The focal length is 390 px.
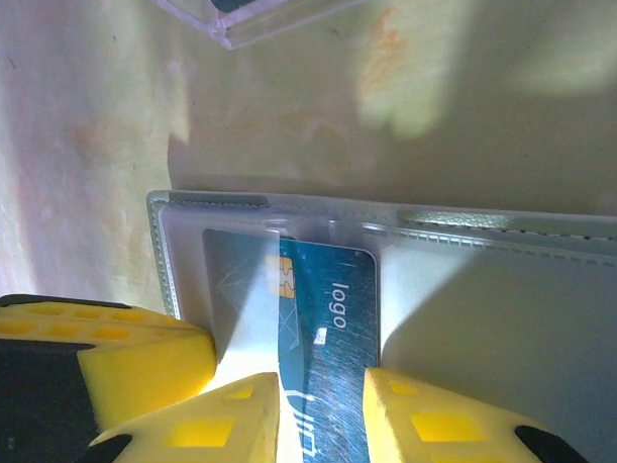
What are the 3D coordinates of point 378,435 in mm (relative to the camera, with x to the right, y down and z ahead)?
(14, 40, 75)

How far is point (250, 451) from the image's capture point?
2.38 inches

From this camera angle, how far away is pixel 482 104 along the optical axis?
0.070m

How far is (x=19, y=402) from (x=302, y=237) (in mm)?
76

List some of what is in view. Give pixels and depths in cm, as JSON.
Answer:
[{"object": "blue card", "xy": [327, 315], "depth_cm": 9.5}]

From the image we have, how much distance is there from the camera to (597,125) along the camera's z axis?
0.060m

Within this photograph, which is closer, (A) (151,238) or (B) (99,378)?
(B) (99,378)

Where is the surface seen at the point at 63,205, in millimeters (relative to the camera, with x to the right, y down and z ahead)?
(-142, -15, 228)

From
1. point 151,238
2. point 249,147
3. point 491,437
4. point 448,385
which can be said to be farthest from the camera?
point 151,238

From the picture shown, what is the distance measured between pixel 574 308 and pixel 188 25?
0.401 feet

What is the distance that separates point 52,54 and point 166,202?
11.4cm

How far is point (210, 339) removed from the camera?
12.8cm

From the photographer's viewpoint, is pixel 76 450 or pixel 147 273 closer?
pixel 76 450

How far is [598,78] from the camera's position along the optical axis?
0.193 ft

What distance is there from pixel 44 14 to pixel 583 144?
0.221 meters

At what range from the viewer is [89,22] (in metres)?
0.156

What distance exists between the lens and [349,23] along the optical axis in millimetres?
84

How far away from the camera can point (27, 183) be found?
0.856 ft
